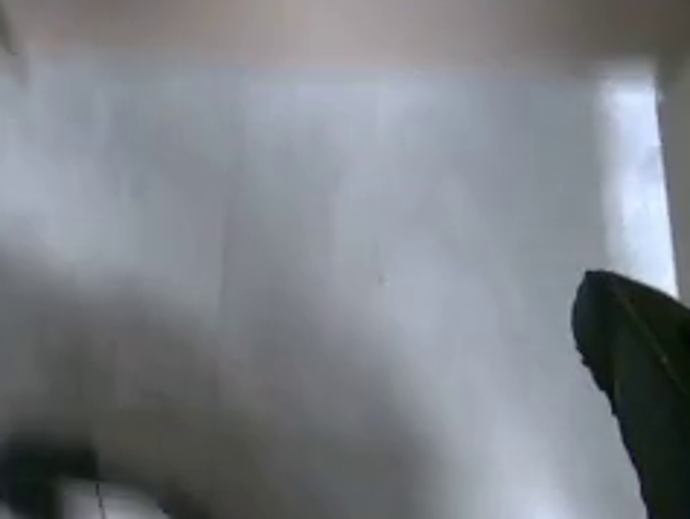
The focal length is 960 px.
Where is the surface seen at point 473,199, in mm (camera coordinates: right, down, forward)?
(86, -41, 704)

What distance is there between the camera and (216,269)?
2.317 feet

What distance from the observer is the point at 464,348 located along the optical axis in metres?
0.71

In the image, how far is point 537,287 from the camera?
70.6 centimetres

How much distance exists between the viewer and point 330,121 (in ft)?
2.31

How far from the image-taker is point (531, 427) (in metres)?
0.71

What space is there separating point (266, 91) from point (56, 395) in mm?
278

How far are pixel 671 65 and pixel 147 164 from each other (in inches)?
13.70

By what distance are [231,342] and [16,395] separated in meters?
0.17

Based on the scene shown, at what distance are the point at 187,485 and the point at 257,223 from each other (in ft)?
0.67

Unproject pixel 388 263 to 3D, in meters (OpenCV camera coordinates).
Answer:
(0.029, 0.004, 0.706)

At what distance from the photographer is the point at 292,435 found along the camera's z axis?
710 mm

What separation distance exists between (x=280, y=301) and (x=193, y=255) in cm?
7.3

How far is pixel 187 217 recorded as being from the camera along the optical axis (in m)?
0.70

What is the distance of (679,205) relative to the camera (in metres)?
0.57

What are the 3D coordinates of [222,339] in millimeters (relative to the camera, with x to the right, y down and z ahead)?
(-92, 60, 708)

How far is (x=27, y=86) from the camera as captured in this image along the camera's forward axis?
707 millimetres

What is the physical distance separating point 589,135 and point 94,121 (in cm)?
35.0
